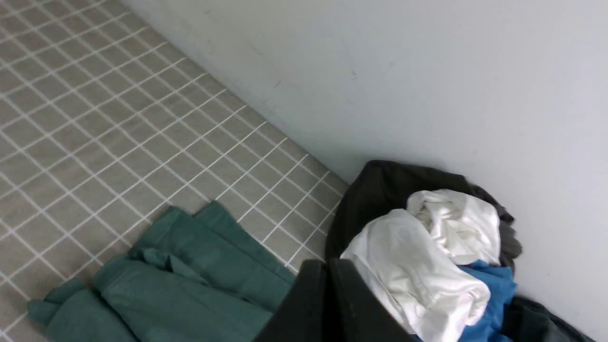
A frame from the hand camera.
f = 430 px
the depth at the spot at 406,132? 57.0 cm
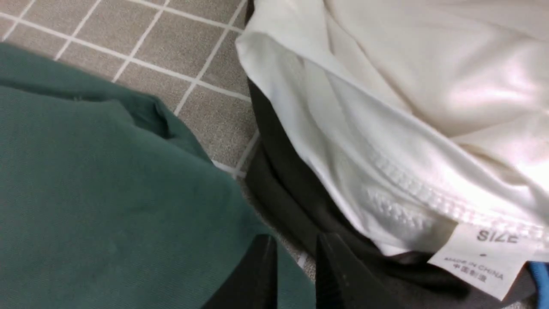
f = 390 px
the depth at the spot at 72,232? 19.8 cm
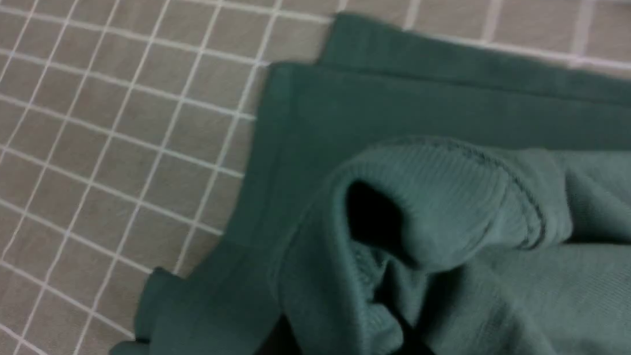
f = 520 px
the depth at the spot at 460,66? 31.7 cm
